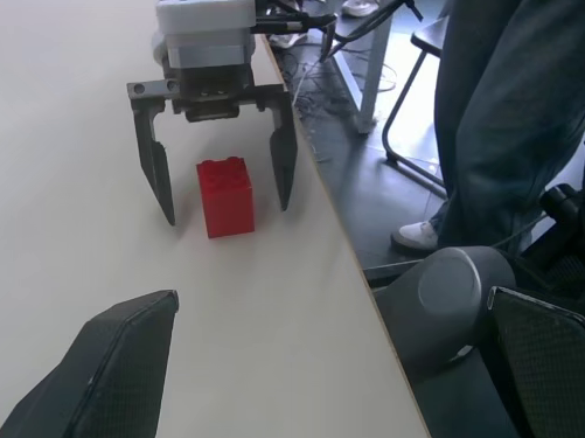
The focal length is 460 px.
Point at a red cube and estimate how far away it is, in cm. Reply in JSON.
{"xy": [225, 181], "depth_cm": 26.7}
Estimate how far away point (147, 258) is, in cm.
27.7
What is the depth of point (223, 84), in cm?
24.0
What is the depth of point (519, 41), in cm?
65.8
